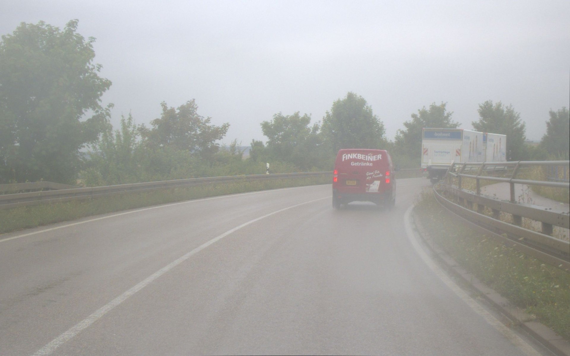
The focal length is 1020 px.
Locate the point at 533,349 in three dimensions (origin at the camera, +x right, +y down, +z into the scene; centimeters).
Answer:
(207, 144, 840)

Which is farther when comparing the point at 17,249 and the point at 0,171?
the point at 0,171

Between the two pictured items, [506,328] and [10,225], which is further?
[10,225]

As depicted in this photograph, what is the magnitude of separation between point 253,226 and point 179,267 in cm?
873

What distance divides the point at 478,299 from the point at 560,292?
76.6 inches

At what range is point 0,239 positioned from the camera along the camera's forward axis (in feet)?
58.8

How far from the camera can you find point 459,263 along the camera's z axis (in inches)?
592

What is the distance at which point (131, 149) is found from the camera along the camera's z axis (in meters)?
45.7

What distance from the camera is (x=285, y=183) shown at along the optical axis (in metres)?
50.8

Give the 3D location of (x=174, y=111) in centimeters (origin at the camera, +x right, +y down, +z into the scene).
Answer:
(-545, -313, 5114)

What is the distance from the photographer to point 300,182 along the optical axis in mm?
53728

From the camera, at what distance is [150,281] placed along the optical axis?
12279 millimetres

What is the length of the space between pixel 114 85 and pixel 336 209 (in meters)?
8.38

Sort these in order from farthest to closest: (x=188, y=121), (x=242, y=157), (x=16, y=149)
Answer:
(x=242, y=157)
(x=188, y=121)
(x=16, y=149)

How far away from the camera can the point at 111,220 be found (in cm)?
2364

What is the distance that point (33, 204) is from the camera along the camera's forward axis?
21.4 m

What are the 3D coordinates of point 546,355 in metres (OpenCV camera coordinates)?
(2.13, 1.45, 8.22)

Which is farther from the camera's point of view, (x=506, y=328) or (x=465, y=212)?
(x=465, y=212)

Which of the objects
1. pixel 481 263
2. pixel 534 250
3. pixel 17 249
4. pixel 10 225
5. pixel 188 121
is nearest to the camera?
pixel 534 250

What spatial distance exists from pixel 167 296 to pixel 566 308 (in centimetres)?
476

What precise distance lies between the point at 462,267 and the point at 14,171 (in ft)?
67.0

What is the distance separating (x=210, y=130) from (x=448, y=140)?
17.5 meters

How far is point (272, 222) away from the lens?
24388 mm
